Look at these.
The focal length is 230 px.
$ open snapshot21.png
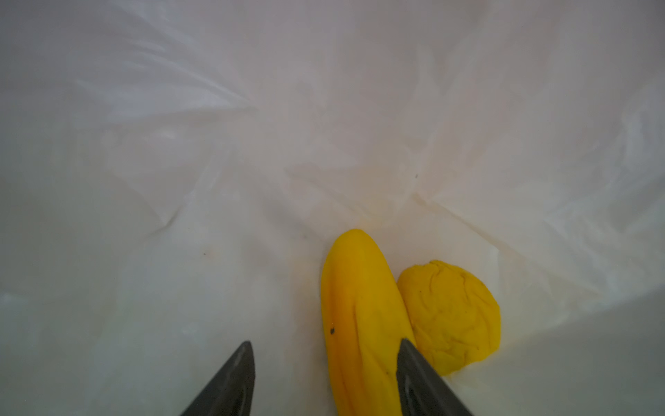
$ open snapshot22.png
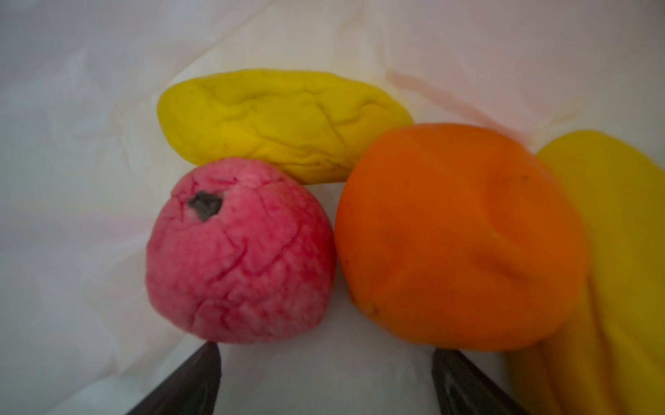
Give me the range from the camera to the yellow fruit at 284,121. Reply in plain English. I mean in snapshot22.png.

The camera is 4.1 inches from the yellow fruit at 284,121.

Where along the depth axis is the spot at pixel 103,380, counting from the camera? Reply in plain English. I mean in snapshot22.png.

4.3 inches or so.

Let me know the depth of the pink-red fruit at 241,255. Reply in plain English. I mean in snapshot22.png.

About 2.8 inches from the camera.

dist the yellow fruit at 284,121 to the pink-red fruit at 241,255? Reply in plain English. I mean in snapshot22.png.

Best guess: 2.4 inches.

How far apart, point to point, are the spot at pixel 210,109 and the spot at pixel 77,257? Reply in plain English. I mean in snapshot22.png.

Close to 5.2 inches.

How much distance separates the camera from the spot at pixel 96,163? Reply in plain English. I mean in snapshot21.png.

Somewhere near 6.8 inches.

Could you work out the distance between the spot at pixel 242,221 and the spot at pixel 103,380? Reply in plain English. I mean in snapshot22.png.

About 4.4 inches apart.

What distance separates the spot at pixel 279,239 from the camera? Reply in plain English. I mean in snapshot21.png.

Around 7.6 inches.

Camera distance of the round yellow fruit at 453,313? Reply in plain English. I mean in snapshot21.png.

It's about 6.2 inches away.

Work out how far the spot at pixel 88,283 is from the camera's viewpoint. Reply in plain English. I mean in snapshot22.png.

Roughly 5.4 inches.

